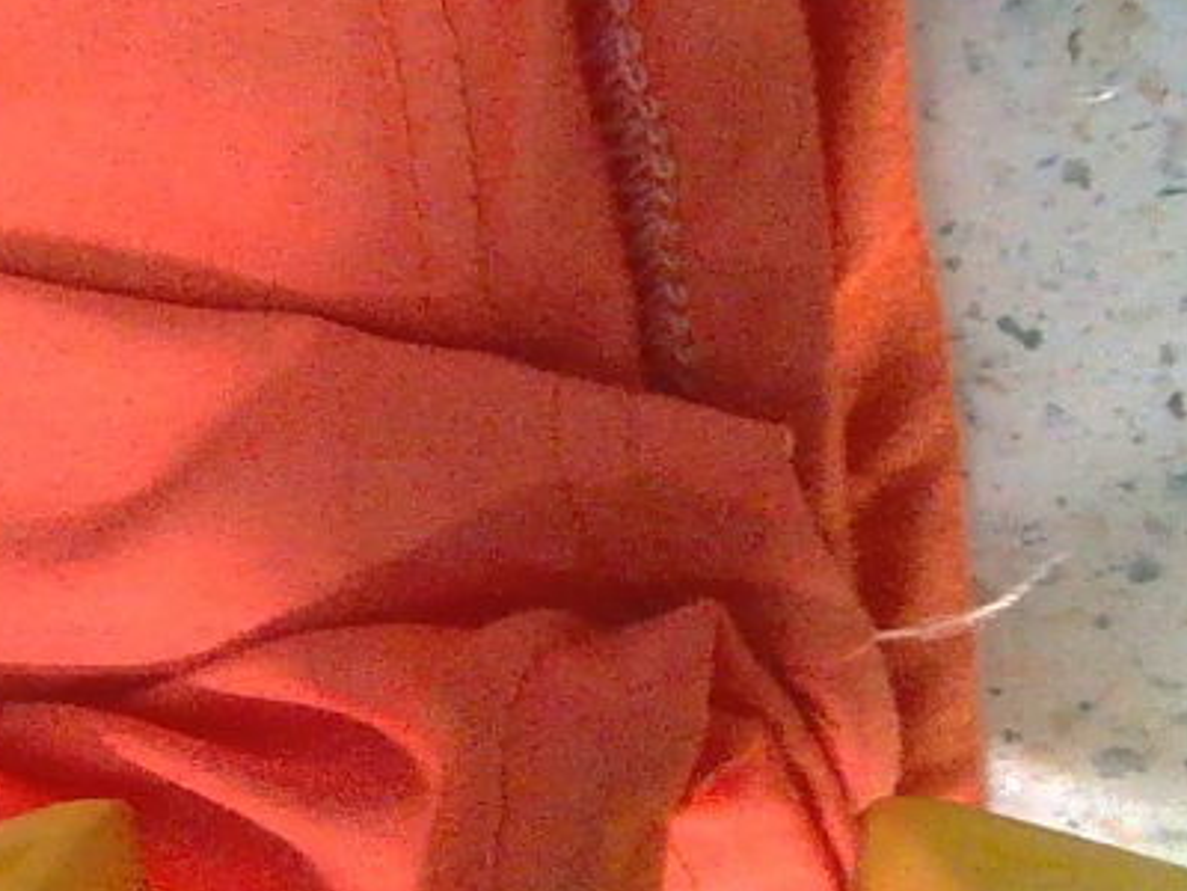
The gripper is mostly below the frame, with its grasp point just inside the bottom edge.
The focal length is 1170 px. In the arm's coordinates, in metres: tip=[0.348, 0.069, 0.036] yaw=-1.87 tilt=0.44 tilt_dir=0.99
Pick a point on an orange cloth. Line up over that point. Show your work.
Orange cloth: at (137, 236)
Spot straight below the gripper: (499, 859)
Gap right in the image: about -0.048 m
Gap up in the image: about 0.044 m
Image right, in the arm's axes = (cos(yaw), sin(yaw)) = (cos(-1.87), sin(-1.87)) = (-0.295, -0.956)
Image up, in the arm's axes = (-sin(yaw), cos(yaw)) = (0.956, -0.295)
Move = gap right * image right + gap up * image up = -0.048 * (-0.295, -0.956) + 0.044 * (0.956, -0.295) = (0.056, 0.033) m
New position = tip + move = (0.348, 0.069) + (0.056, 0.033) = (0.404, 0.102) m
Length of the move = sqrt(0.056^2 + 0.033^2) = 0.065 m
Lined up already (within 0.02 m)? 0.065 >= 0.02, so no
